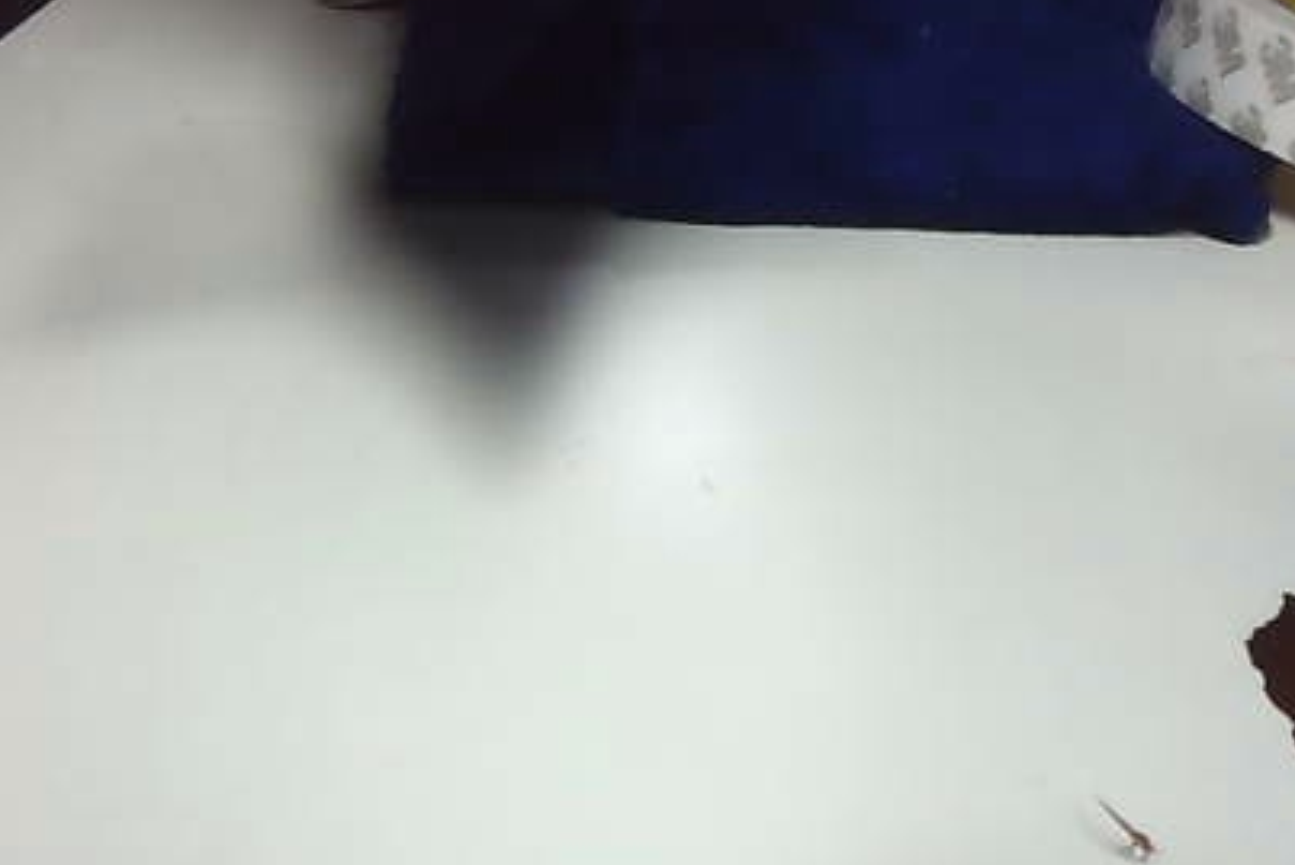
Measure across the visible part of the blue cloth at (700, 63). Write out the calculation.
Real size ~ 20.2 cm
Edge pixels: (402, 53), (1153, 80)
Size in pixels = sqrt((1153 - 402)**2 + (80 - 53)**2) = 751 px
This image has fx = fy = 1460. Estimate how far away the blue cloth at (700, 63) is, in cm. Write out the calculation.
Distance from the camera = focal length * real size / size in pixels = 1460 * 20.2 / 751 = 39.3 cm
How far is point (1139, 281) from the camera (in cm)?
31.8
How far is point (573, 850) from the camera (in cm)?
18.5
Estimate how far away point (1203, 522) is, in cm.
24.5
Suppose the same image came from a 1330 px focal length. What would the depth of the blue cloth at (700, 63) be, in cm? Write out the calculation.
Distance from the camera = focal length * real size / size in pixels = 1330 * 20.2 / 751 = 35.8 cm
